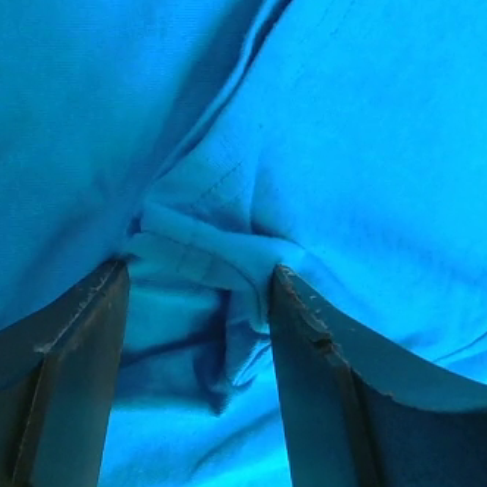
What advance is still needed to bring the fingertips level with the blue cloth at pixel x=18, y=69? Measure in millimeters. Still 19 mm.
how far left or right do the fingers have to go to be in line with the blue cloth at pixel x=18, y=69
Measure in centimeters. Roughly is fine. 4 cm left to line up with the blue cloth at pixel x=18, y=69.
